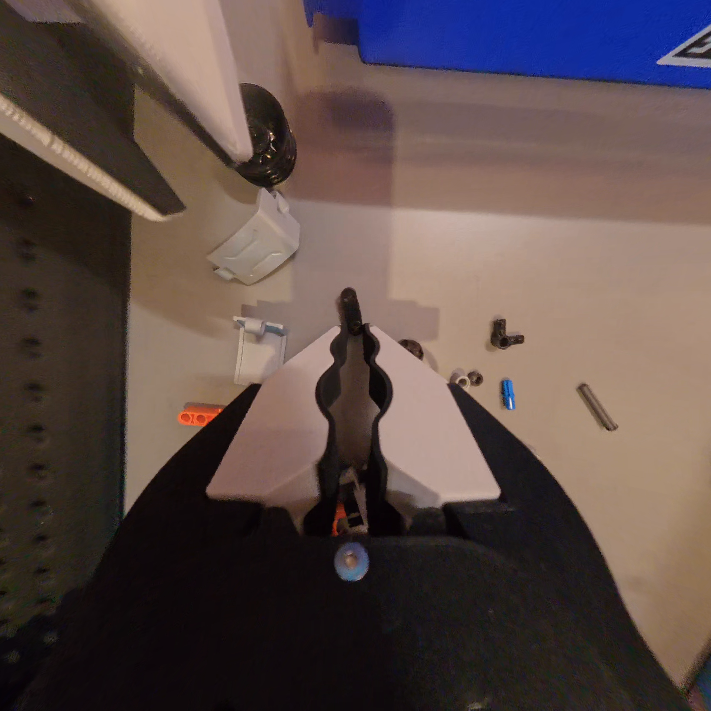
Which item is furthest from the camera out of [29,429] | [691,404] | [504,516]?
[691,404]

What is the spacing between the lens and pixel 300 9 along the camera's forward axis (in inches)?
4.93

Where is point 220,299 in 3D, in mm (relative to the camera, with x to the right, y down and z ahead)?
(-69, -29, 153)

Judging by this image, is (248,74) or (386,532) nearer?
(248,74)

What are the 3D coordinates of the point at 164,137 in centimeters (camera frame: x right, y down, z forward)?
(-8.6, -9.9, 13.5)

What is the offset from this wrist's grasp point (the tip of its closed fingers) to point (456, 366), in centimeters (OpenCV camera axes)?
(5.4, 2.1, 0.9)

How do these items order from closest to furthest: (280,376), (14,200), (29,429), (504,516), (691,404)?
1. (504,516)
2. (280,376)
3. (14,200)
4. (29,429)
5. (691,404)

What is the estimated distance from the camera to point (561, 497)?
63 millimetres

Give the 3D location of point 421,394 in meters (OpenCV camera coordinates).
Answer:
(0.020, 0.012, 0.090)

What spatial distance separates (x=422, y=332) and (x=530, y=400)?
0.073m

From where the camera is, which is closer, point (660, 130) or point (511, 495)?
point (511, 495)

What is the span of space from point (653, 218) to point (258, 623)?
215 millimetres

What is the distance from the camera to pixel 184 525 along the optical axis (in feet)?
0.189

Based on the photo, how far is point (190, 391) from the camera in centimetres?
16.4

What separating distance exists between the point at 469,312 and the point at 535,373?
0.051 metres

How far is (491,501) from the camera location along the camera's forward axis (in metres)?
0.063

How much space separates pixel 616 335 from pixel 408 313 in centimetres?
11.1

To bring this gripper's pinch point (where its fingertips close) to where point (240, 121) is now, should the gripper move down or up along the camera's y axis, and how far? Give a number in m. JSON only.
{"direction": "up", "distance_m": 0.024}

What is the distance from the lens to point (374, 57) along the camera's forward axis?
4.85 inches

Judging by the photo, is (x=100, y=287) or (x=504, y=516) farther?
(x=100, y=287)

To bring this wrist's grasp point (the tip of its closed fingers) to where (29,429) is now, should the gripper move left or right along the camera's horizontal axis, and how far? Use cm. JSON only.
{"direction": "left", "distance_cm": 16.0}

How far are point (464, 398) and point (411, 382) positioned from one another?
0.65 inches

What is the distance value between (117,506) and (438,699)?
206 millimetres

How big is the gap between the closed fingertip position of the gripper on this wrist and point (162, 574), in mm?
119

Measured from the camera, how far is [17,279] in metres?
0.130

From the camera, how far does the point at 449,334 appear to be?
0.517 ft

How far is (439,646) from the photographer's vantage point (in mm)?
41
